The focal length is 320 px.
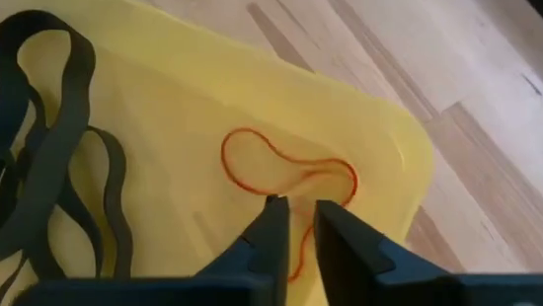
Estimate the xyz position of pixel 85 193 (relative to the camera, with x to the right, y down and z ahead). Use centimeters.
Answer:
(-10.3, 2.3, 17.7)

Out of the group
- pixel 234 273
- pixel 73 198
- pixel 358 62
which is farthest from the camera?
pixel 358 62

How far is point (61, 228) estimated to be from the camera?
182mm

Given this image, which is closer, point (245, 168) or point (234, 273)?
point (234, 273)

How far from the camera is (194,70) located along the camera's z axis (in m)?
0.190

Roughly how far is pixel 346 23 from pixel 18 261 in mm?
232

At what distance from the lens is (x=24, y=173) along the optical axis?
0.167m

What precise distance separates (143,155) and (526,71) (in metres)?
0.226

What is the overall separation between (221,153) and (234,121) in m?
0.020

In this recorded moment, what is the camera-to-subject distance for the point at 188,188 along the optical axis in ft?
0.593

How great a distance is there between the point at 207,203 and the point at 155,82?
0.078 metres

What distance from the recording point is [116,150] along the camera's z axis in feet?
0.591

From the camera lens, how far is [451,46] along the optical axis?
18.7 centimetres

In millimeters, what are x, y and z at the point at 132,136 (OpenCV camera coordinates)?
(-80, -9, 185)

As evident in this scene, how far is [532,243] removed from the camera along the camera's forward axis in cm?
16.9

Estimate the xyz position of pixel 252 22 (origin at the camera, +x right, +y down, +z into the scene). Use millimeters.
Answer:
(-12, -79, 195)

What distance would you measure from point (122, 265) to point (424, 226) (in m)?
0.162

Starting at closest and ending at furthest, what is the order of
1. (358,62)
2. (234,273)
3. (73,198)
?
(234,273) < (73,198) < (358,62)

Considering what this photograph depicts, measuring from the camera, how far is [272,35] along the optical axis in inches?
7.59

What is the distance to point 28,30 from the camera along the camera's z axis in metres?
0.188

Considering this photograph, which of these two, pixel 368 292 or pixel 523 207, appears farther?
pixel 523 207

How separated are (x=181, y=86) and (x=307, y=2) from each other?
92 mm

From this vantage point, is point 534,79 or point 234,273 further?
point 534,79
